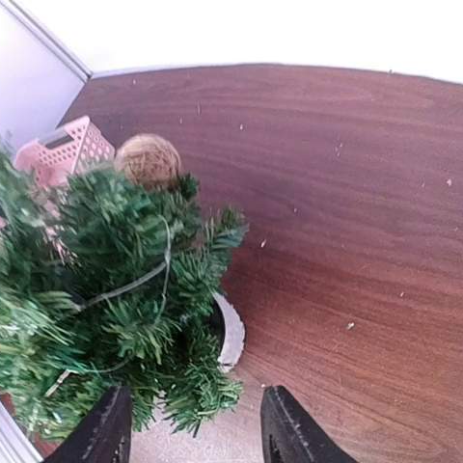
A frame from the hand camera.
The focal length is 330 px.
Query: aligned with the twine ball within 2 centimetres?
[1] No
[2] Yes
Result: [1]
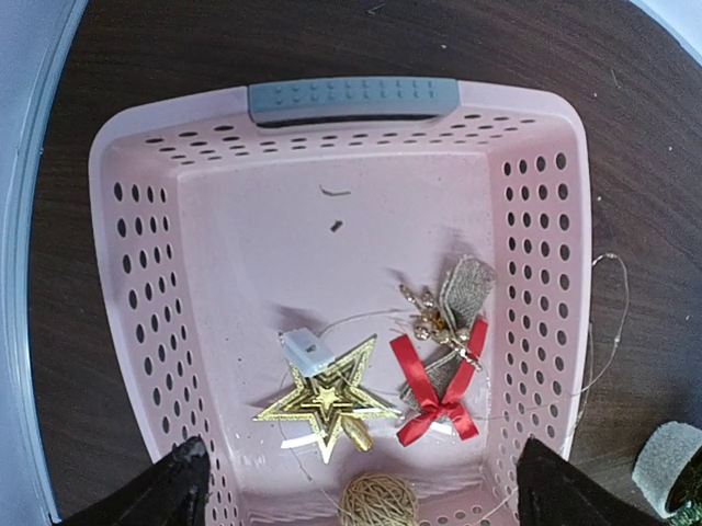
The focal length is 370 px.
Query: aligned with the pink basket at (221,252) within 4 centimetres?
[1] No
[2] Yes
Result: [1]
